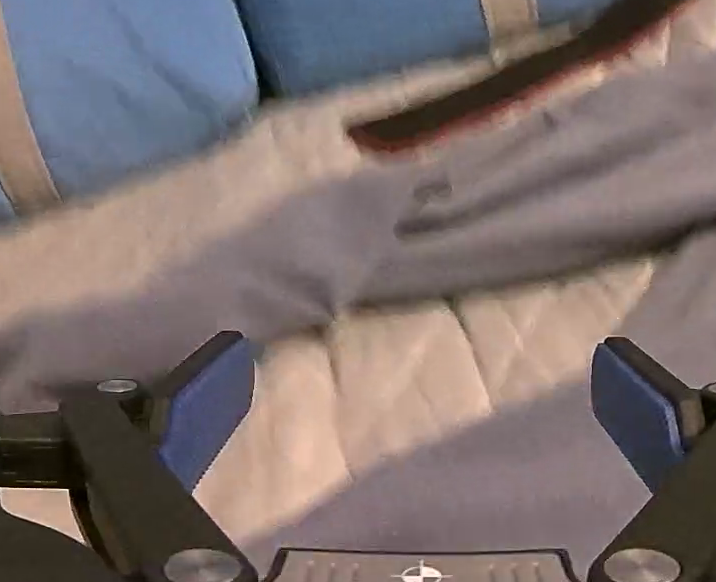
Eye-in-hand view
How far off is the surface at (124, 449) from whoever took this picture? In centimetres, please.
approximately 8.9 cm

What's the length of the vector from the surface at (261, 107) to the quilted bed at (525, 333)? In centimetres, please.
approximately 33.0 cm

For this image, is the quilted bed at (525, 333) less than 45 cm away from the camera? (yes/no)
yes

Estimate, in the real 3D scene, the distance from the surface at (256, 57) to the surface at (535, 479). In centimetres, please.
approximately 42.4 cm

For my depth test, please say which of the surface at (261, 107) and the surface at (317, 359) is the farther object.
the surface at (261, 107)

I want to know how far the surface at (535, 479) is from the camera. In centimetres, please.
approximately 24.3 cm

Report the depth value at the surface at (630, 169). In centimetres, please.
approximately 37.3 cm

Can you measure the surface at (182, 167) to the surface at (630, 169)? In centimetres, please.
approximately 32.6 cm

